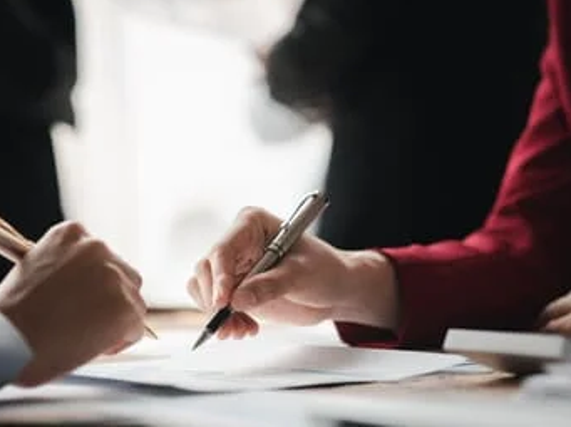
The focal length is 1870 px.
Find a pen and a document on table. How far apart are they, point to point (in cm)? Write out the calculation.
Pen: pixel (4, 240), depth ≈ 117.0 cm
Document on table: pixel (270, 365), depth ≈ 118.9 cm
Gap across the image ≈ 18.5 cm
Depth gap = 118.9 − 117.0 = 1.9 cm
Straight-line distance = √(gap across the image² + depth gap²) = √(18.5² + 1.9²) = 18.6 cm
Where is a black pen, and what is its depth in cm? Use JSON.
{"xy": [273, 252], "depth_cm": 131.4}
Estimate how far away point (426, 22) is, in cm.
190.9
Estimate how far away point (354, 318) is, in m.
1.37
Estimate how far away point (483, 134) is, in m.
1.84
